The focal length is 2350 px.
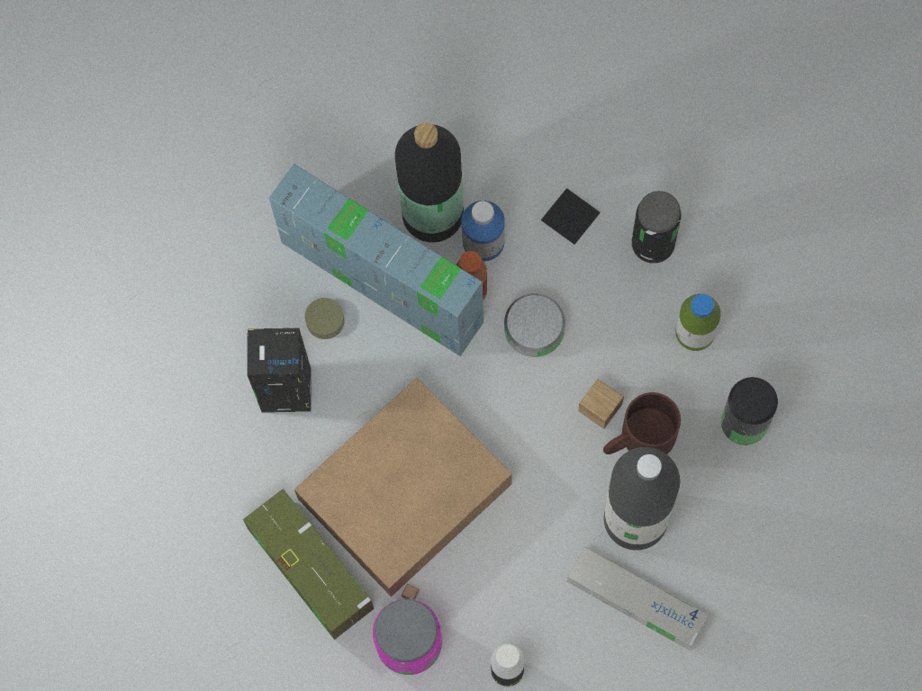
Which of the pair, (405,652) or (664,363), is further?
(664,363)

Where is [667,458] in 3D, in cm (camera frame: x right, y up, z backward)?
(26.3, -14.4, -298.7)

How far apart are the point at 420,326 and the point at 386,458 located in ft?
0.68

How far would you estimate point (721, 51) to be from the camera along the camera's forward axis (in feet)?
11.18

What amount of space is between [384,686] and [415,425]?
1.162ft

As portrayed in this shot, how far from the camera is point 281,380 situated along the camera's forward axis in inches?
122.25

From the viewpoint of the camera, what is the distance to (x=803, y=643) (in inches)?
124.44

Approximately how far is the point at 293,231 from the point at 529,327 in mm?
352

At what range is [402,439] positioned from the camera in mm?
3186

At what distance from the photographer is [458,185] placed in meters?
3.18

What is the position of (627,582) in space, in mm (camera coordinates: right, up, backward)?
(223, -319, -3152)

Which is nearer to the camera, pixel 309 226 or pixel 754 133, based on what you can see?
pixel 309 226

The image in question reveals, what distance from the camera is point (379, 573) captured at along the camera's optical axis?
10.283 feet

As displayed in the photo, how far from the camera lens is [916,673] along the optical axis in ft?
10.32

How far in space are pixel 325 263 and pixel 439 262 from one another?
0.23m

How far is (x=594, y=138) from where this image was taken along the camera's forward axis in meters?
3.37

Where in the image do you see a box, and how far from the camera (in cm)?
(378, 260), 312.6 cm
